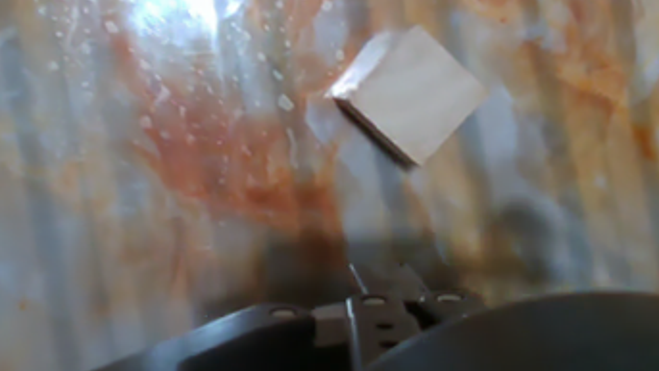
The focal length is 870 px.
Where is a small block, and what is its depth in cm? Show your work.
Location: (404, 89)
Opposite edges: (368, 131), (445, 50)
Span in the image = sqrt((445 - 368)^2 + (131 - 50)^2) = 112 px
Real span: about 5.2 cm
Depth = focal length * real span / span in the image = 870 * 5.2 / 112 = 40.4 cm
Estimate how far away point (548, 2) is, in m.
0.458
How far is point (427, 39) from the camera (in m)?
0.406
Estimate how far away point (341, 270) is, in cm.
45.6
